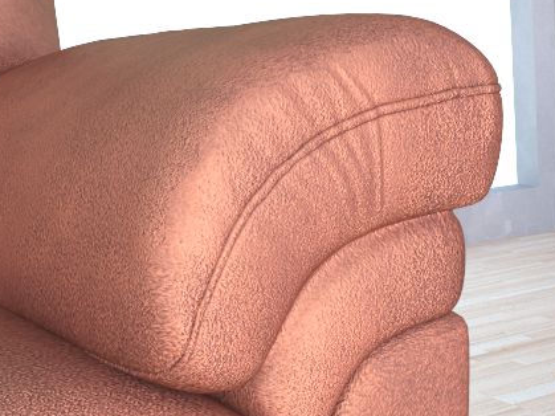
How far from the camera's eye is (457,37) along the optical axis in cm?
78

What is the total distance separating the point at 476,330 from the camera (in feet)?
7.89

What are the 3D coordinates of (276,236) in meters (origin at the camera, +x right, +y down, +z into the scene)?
(0.00, 0.02, 0.71)

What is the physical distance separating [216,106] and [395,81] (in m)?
0.12

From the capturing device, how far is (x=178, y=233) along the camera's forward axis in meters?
0.68

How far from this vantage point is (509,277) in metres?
2.89

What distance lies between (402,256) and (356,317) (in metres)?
0.05

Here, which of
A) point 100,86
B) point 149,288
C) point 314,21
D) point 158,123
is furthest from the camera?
point 100,86

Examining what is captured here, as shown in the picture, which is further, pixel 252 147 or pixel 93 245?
pixel 93 245

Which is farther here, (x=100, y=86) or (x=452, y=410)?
(x=100, y=86)

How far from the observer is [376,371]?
77 cm

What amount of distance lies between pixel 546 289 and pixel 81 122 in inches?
80.4

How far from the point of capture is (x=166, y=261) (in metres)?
0.68

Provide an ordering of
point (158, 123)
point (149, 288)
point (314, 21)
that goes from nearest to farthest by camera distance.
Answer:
point (149, 288) → point (158, 123) → point (314, 21)

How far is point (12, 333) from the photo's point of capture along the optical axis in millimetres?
830

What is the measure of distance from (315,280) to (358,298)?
1.2 inches

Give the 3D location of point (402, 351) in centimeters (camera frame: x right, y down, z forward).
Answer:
(8, 9, 78)

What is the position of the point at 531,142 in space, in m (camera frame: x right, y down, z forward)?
(0.76, -0.19, 3.47)

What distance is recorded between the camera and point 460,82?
2.52 feet

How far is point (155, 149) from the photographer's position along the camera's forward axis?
28.4 inches

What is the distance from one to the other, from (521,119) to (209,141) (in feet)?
9.57

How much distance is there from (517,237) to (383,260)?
8.98ft
